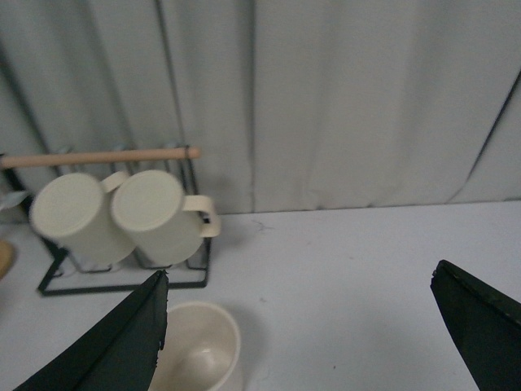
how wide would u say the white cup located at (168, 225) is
7.6 cm.
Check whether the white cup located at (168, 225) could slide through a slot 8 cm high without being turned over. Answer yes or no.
No.
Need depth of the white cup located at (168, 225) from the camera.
33.1 cm.
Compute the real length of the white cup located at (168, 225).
11.6 cm.
